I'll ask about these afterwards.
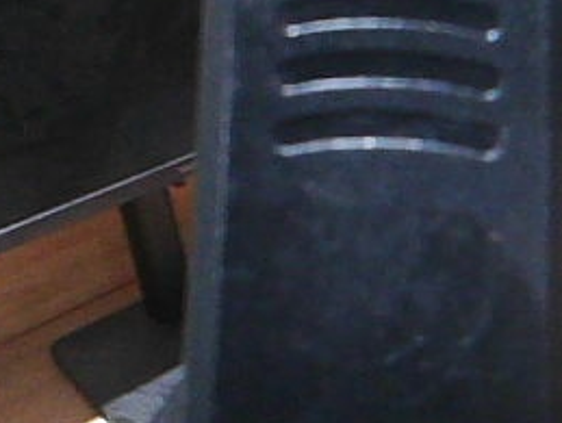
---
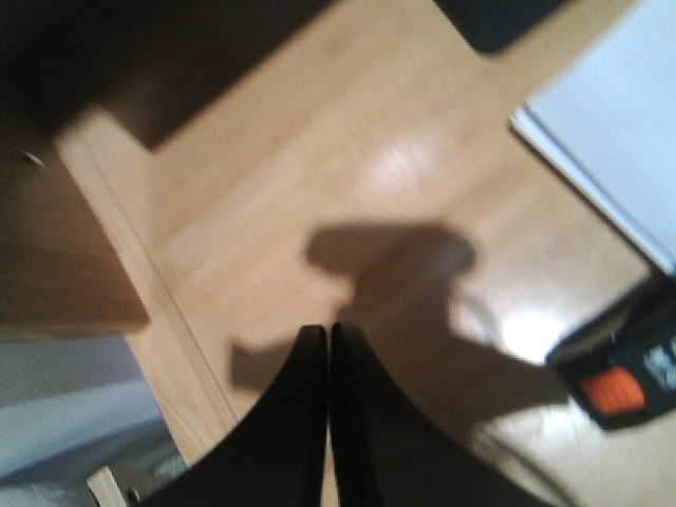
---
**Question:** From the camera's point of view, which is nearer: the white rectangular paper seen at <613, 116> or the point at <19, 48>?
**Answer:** The white rectangular paper seen at <613, 116>.

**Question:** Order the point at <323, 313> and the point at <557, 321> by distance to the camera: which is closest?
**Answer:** The point at <557, 321>.

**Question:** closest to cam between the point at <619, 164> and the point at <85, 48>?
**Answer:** The point at <619, 164>.

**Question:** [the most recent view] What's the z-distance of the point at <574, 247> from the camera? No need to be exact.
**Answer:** 10 inches.

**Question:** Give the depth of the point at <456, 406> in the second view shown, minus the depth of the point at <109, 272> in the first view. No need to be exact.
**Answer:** -22 inches.

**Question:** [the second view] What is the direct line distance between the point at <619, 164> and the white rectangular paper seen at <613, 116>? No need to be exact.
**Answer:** 1 inch.

